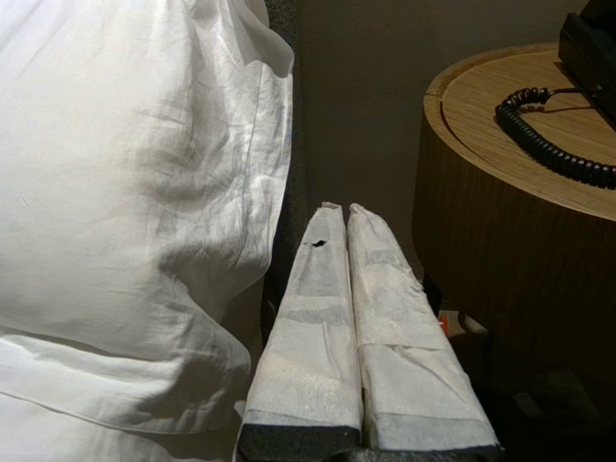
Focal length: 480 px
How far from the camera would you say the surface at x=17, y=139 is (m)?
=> 0.305 m
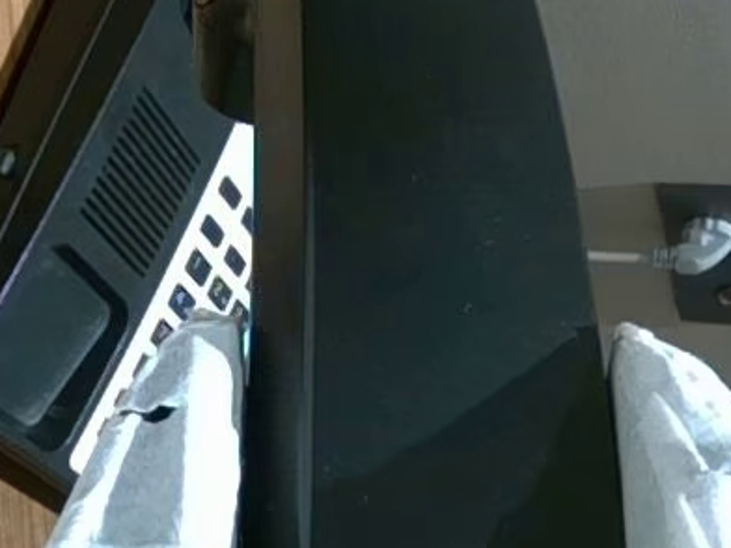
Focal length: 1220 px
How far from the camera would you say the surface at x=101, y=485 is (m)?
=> 0.089 m
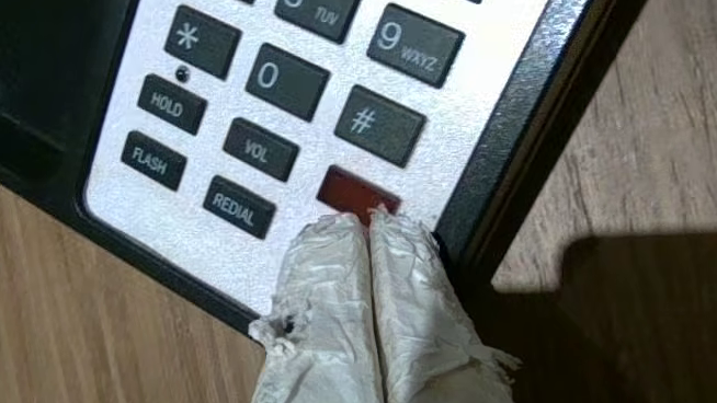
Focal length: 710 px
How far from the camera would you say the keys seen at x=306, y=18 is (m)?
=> 0.138 m
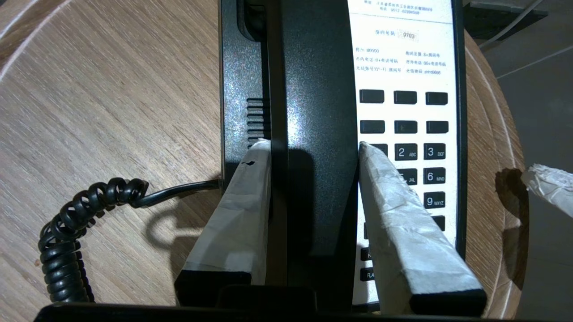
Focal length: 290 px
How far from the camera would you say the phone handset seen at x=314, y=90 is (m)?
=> 0.099 m
